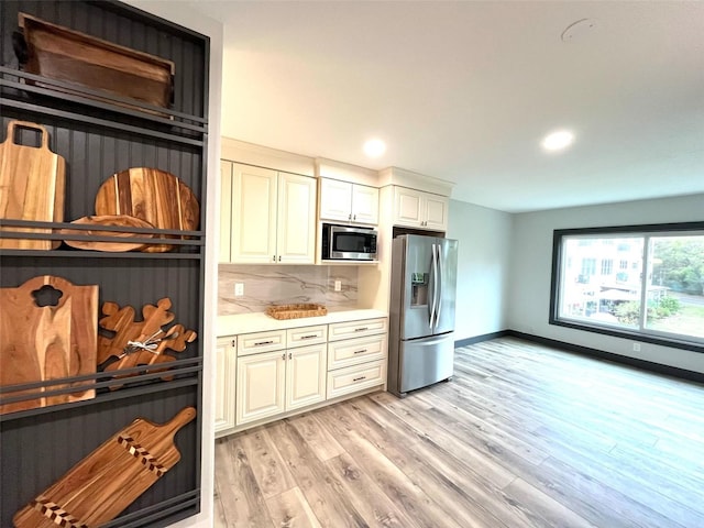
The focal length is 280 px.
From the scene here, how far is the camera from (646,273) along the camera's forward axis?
4113 millimetres

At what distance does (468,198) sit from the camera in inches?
175

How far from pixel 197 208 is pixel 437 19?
4.30 feet

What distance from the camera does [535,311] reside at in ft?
17.1

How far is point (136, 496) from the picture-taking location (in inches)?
46.4

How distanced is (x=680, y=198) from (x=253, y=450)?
592 centimetres

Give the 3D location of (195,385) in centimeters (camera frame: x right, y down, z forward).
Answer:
(-72, 56, 129)

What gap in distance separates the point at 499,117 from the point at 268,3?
1.58 metres

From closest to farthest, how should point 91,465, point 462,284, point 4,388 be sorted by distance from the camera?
point 4,388
point 91,465
point 462,284

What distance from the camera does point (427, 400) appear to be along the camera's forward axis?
301 cm

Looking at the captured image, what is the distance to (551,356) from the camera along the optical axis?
14.8 ft

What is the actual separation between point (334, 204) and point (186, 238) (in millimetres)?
1835

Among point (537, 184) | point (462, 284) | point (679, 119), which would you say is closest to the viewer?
point (679, 119)

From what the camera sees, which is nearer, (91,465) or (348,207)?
(91,465)

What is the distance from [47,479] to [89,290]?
706mm

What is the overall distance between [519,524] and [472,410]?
4.04ft

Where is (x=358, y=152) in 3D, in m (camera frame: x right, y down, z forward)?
(0.06, -1.06, 2.66)

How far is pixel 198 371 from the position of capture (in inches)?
50.2

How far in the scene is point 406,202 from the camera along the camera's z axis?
3248mm

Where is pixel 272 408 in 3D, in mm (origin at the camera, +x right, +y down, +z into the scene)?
(-691, 1254, 2432)

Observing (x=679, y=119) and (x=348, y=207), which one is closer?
(x=679, y=119)

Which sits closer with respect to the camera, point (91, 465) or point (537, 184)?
point (91, 465)

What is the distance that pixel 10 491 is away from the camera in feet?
3.23
